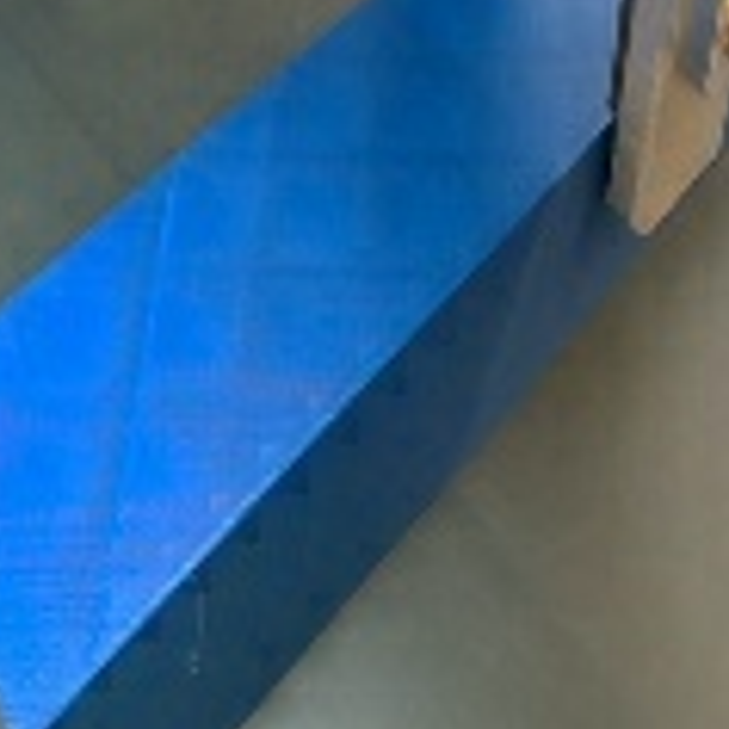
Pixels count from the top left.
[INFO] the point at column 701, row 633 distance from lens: 13.5 centimeters.
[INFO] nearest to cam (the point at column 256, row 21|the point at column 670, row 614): The point at column 670, row 614.
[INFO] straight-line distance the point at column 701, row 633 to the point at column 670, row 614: 0.5 centimeters.
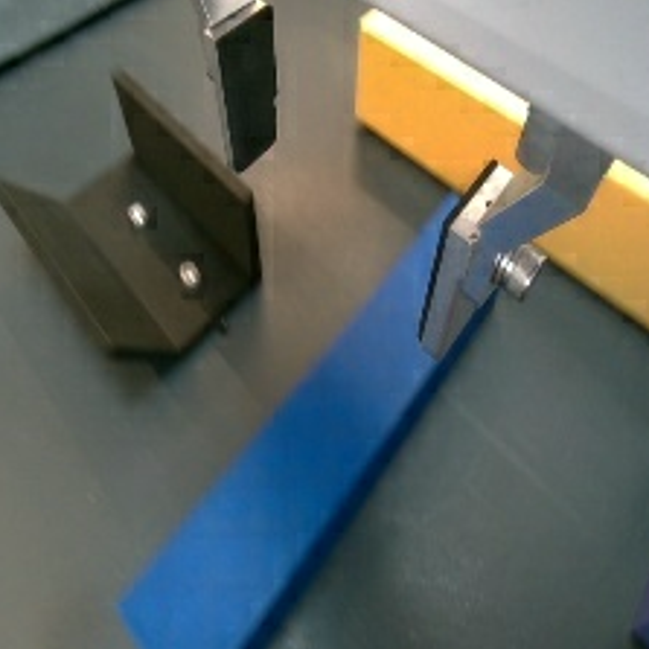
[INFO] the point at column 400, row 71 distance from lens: 27.0 centimeters.
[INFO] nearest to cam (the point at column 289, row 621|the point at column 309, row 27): The point at column 289, row 621.
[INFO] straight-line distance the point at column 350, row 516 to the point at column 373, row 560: 1.6 centimeters.
